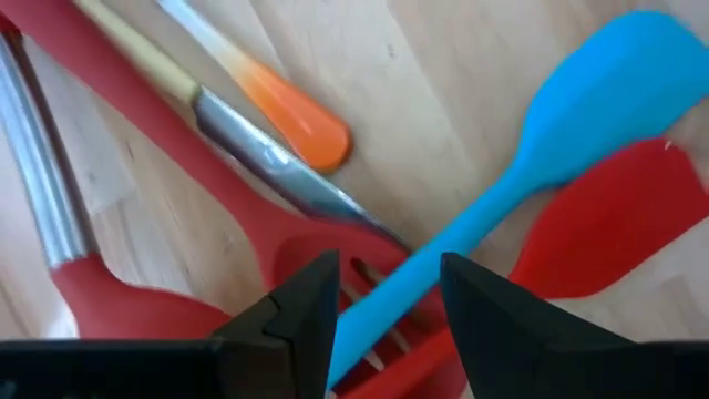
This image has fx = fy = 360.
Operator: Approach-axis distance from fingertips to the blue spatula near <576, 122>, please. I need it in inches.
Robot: Around 1.1 inches forward.
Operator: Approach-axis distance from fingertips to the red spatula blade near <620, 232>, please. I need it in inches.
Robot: Around 0.6 inches forward.
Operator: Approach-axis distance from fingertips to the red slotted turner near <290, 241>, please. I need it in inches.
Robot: Around 1.0 inches forward.
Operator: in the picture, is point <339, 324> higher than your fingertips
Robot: No.
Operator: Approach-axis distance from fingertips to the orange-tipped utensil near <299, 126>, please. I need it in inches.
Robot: Around 1.9 inches forward.
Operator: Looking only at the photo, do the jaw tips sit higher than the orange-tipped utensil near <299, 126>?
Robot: No.
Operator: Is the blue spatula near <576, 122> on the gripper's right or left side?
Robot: Hmm, right.
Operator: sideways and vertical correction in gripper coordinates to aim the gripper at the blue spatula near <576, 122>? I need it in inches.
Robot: Aligning the claw with the blue spatula near <576, 122> in gripper coordinates takes 2.5 inches right and 1.6 inches up.
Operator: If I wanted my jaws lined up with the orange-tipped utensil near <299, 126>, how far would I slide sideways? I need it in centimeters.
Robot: 3.3 centimeters left to line up with the orange-tipped utensil near <299, 126>.
